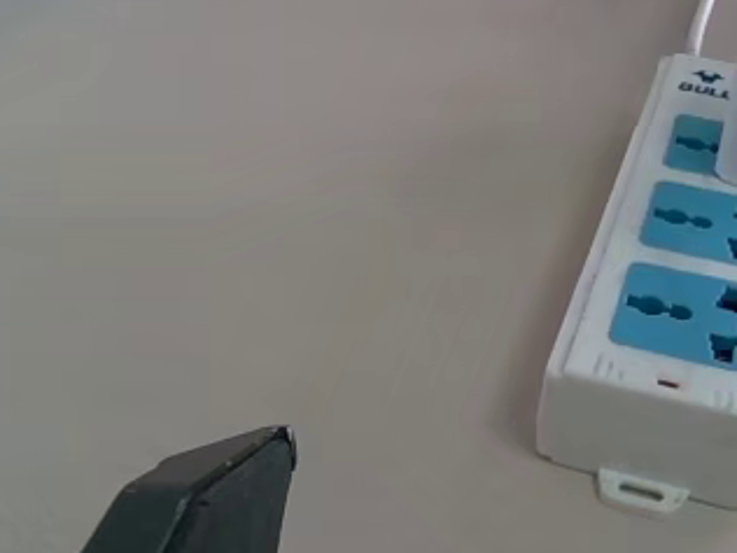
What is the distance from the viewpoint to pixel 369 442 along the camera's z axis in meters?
0.222

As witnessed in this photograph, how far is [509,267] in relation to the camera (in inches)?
10.66

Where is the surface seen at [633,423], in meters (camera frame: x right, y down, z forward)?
(0.059, 0.033, 0.201)

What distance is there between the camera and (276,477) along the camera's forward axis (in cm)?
9.6

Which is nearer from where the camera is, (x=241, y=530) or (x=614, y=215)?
(x=241, y=530)

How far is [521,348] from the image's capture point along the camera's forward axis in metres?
0.245

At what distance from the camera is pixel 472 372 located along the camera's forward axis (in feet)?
0.783

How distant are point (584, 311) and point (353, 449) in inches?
2.52

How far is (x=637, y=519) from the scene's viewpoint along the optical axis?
20.1cm

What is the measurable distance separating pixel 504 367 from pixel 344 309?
4.8 cm

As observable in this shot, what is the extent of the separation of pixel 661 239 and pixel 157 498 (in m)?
0.176

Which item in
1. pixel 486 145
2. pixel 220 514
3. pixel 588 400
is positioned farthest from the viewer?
pixel 486 145

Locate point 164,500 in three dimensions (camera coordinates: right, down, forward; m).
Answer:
(-0.017, 0.018, 0.077)

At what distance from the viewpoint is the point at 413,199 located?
0.969ft

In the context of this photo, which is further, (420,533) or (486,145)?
(486,145)

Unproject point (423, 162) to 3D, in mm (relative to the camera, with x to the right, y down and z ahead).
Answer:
(19, -37, 310)

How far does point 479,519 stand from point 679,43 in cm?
24.9

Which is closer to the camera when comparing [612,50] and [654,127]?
[654,127]

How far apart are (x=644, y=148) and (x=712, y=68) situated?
0.166ft

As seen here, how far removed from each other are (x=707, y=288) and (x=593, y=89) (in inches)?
5.94

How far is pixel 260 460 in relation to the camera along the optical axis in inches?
3.60

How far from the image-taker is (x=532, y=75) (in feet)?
1.156

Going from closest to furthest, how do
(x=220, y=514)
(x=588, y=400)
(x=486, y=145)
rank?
(x=220, y=514) < (x=588, y=400) < (x=486, y=145)
